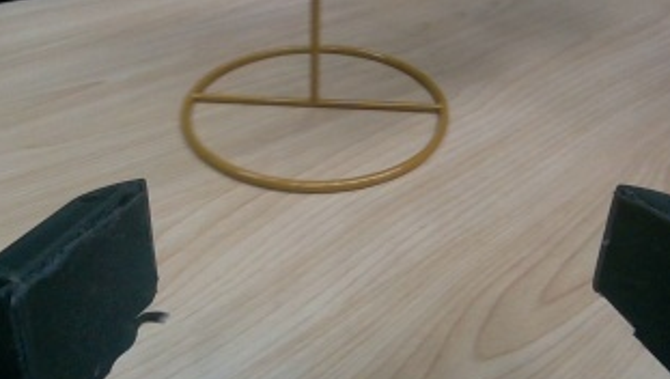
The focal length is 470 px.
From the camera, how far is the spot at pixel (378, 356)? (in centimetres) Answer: 16.5 centimetres from the camera.
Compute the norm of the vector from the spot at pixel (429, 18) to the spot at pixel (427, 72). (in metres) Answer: Roughly 0.100 metres.
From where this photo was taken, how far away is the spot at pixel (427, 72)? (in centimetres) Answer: 32.7 centimetres.
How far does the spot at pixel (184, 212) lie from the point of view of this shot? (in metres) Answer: Roughly 0.218 metres from the viewpoint.
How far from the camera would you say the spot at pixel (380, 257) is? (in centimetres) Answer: It's roughly 20.0 centimetres from the lens.
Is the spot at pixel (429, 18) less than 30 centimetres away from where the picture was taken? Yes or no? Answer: no
